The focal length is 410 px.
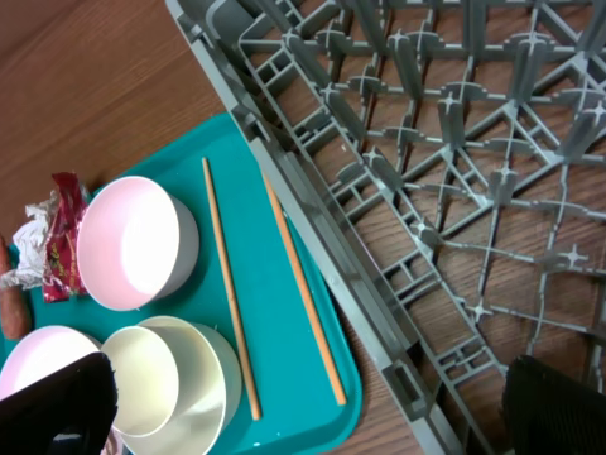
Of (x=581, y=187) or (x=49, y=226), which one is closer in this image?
(x=581, y=187)

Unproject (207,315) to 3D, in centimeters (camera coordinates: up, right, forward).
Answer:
(-8.1, -8.8, 37.9)

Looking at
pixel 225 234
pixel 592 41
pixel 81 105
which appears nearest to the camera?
pixel 592 41

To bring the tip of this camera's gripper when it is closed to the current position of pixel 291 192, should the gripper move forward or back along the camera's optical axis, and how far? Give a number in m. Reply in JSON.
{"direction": "forward", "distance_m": 0.157}

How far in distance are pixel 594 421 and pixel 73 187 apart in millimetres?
458

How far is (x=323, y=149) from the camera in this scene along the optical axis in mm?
354

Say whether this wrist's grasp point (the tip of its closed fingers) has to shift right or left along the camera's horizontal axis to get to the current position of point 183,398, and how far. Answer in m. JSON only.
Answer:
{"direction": "left", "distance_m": 0.085}

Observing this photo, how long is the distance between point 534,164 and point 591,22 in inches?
3.58

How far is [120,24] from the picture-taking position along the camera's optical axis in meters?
0.476

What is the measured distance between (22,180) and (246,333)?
1.202 feet

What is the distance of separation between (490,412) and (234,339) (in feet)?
0.690

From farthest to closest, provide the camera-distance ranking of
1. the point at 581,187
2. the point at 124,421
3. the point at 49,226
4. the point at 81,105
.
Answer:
the point at 81,105, the point at 49,226, the point at 124,421, the point at 581,187

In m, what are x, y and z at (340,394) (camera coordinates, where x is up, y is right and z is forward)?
(-0.131, 0.029, 0.320)

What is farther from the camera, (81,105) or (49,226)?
(81,105)

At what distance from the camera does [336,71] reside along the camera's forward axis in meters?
0.351

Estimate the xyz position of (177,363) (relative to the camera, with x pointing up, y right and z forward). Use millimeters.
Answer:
(-94, -87, 283)

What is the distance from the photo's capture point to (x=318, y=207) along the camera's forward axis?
28.2cm

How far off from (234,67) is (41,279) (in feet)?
1.029

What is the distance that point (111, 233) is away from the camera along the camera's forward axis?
0.397m

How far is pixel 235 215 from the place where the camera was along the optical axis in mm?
381

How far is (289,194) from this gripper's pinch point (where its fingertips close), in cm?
16.6

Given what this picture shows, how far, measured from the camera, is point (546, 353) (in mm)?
269

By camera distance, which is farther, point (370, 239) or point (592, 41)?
point (370, 239)

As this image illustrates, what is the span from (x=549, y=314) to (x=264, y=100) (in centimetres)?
28.2

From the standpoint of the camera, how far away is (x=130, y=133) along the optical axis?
447 millimetres

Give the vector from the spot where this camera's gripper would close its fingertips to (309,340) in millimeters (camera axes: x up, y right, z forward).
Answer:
(-59, 5, 244)

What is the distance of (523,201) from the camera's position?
28.0cm
